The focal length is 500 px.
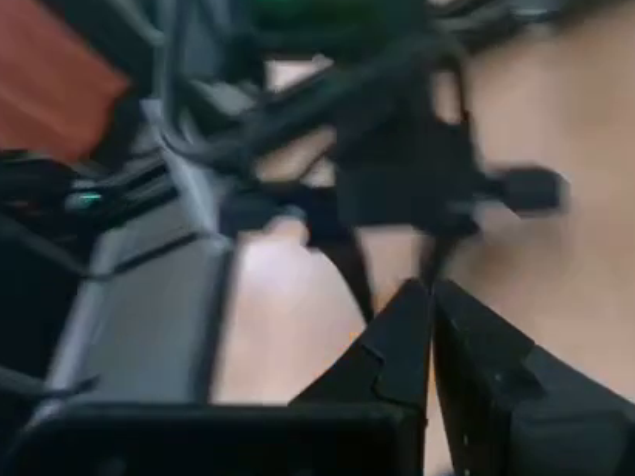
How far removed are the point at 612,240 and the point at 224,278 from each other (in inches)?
12.37

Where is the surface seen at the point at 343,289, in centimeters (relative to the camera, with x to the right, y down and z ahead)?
(2.0, 3.7, 36.2)

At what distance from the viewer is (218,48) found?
0.688ft

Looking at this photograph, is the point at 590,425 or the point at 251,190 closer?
the point at 590,425

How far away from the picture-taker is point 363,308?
298mm

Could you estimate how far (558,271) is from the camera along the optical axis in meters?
0.27

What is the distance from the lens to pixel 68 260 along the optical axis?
7.809 feet

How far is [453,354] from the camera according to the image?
83 mm

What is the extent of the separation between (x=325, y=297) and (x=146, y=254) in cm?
210.3

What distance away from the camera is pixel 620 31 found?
329 mm

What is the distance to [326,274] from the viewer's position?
0.38 meters

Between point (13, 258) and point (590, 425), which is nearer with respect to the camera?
point (590, 425)

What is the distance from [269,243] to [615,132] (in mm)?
284

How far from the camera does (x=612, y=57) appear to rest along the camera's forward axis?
321 millimetres

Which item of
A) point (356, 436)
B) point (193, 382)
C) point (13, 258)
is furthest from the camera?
point (13, 258)

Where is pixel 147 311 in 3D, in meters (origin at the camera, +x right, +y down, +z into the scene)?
(-0.649, 0.284, 2.055)

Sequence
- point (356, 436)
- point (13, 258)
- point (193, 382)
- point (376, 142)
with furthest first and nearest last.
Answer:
point (13, 258) > point (193, 382) > point (376, 142) > point (356, 436)

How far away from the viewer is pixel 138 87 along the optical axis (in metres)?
0.47

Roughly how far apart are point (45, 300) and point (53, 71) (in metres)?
1.29

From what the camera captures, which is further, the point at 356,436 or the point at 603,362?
the point at 603,362

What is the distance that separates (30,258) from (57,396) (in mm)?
590

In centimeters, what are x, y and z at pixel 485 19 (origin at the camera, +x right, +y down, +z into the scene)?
(14.0, -18.2, 39.6)

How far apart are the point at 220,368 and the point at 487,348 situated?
350 millimetres
